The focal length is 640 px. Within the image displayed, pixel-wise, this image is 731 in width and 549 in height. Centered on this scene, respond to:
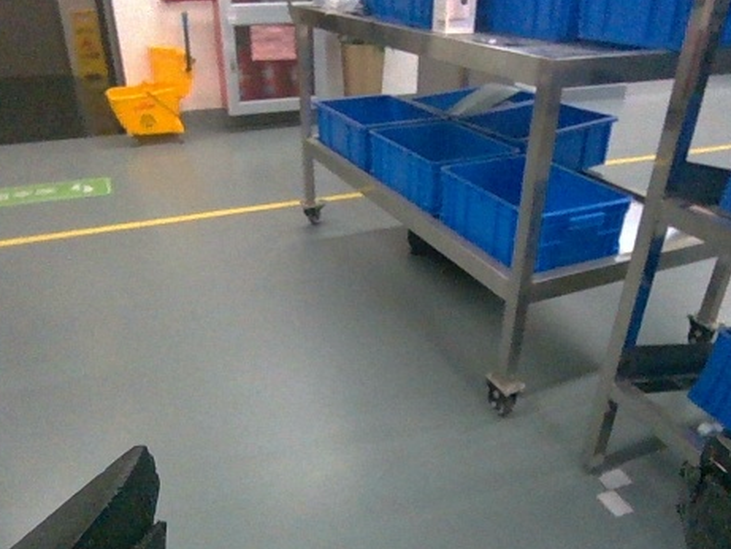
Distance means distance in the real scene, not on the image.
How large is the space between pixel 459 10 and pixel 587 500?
52.38 inches

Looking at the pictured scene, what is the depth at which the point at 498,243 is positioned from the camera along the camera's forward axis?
1.64 meters

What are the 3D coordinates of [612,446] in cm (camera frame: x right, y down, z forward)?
(61.6, 42.9, 156.2)

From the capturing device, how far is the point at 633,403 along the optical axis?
52.03 inches

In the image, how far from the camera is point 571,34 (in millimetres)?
1696

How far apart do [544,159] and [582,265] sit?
35.5 centimetres

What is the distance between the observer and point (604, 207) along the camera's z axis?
1.57m

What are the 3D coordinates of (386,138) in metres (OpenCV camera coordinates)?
(0.068, -0.438, 2.128)

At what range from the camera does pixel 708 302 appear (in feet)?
6.41

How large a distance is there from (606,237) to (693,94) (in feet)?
1.86

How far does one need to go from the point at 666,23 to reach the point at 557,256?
0.56m

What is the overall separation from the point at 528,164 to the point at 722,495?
4.536 feet

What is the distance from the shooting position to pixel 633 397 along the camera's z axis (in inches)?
52.37

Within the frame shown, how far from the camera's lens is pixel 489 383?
167.2 centimetres

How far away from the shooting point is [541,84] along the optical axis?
4.331ft

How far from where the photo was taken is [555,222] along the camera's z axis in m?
1.51

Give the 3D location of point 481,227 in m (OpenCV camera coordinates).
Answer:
(0.305, -0.121, 1.701)

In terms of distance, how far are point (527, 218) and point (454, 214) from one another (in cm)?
38.5
